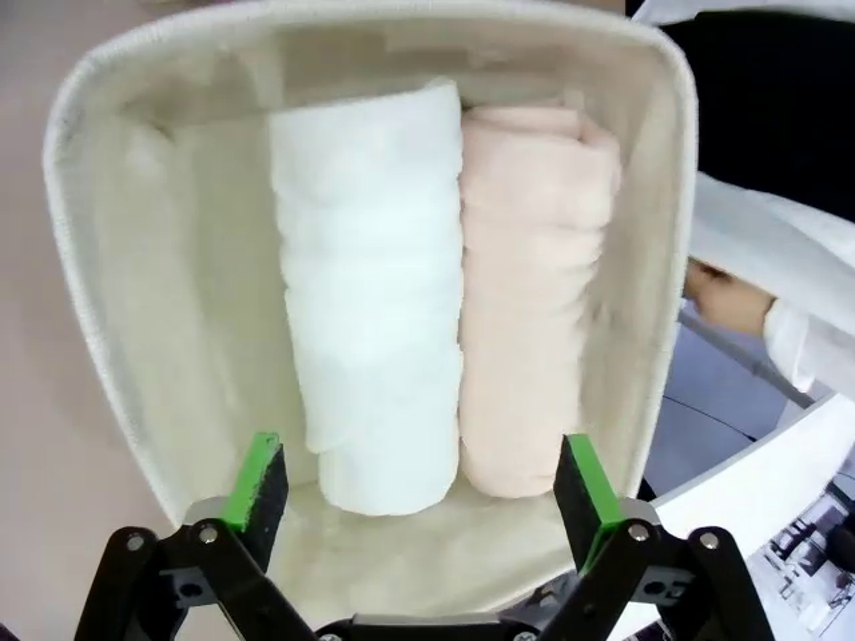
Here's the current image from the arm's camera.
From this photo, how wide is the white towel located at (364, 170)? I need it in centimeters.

7.2

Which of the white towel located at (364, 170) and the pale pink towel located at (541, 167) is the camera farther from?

pale pink towel

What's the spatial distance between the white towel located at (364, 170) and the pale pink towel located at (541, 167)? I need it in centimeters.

7.1

